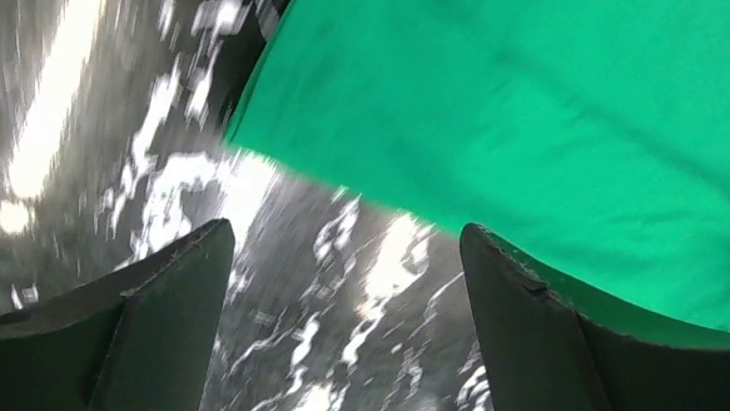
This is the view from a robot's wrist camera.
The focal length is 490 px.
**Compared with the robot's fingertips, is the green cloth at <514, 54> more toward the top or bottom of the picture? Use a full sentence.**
The green cloth at <514, 54> is closer to the top edge than the robot's fingertips.

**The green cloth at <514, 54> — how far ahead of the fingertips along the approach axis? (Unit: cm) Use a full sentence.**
Measured along the approach axis, the fingertips are short of the green cloth at <514, 54> by 14.3 cm.

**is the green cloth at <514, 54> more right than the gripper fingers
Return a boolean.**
true

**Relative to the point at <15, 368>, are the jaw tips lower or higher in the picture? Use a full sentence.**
In the picture, the jaw tips appear higher than the point at <15, 368>.

